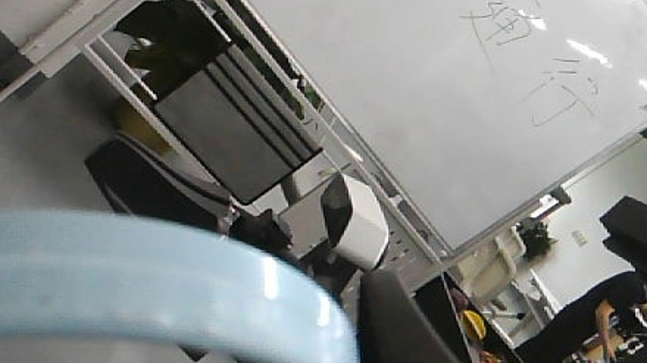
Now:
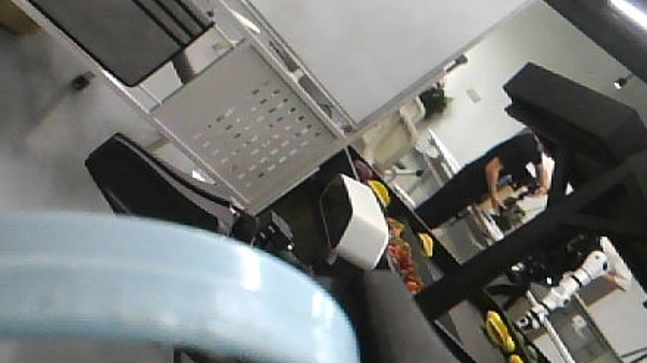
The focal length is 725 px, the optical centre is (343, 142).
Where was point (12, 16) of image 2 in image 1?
[148, 138]
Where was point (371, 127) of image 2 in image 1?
[467, 255]
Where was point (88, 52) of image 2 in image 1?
[210, 171]
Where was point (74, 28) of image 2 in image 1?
[199, 150]
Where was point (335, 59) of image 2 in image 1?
[433, 186]
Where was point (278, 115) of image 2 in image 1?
hidden
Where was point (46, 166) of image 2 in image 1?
hidden
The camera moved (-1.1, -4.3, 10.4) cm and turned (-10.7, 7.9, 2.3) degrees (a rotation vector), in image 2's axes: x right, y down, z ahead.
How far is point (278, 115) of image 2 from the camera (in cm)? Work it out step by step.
Same point in image 1: hidden, so can't triangulate
Depth: about 211.1 cm
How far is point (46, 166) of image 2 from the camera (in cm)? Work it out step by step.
Same point in image 1: hidden, so can't triangulate
Depth: about 221.8 cm
